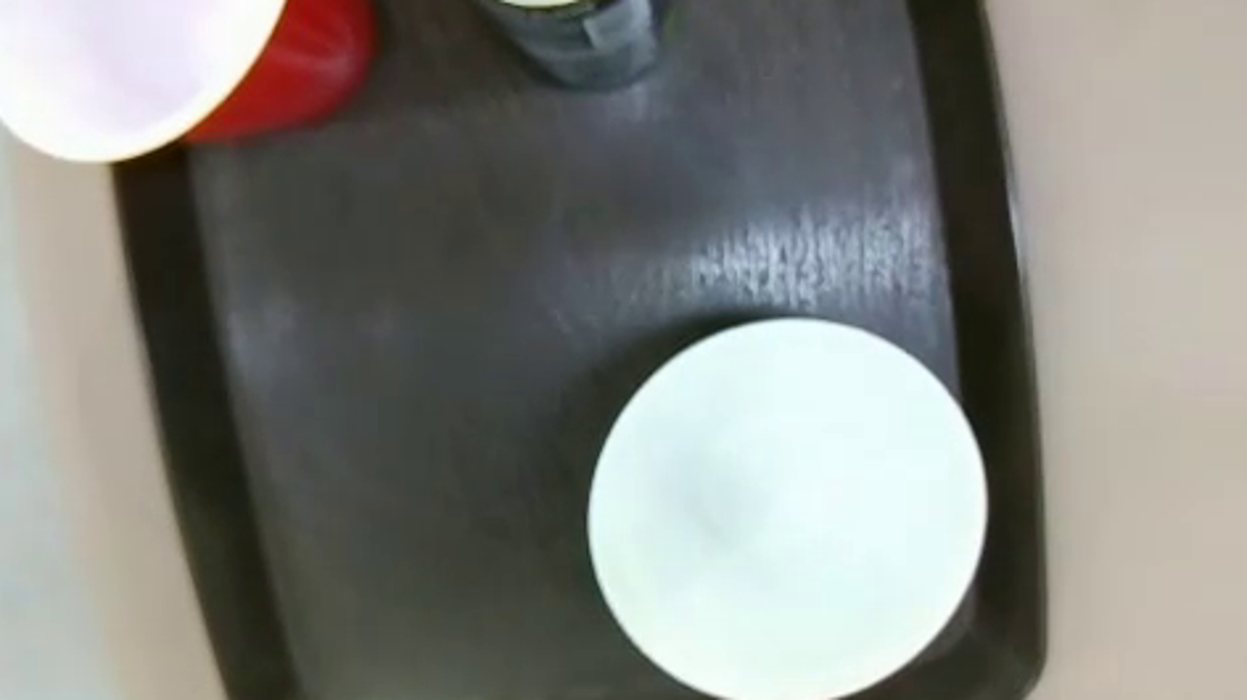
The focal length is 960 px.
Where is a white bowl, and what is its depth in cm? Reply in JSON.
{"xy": [788, 482], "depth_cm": 26.0}
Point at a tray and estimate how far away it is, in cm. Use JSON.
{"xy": [408, 302], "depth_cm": 30.3}
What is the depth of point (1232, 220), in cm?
31.7
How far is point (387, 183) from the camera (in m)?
0.297
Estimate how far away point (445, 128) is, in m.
0.293
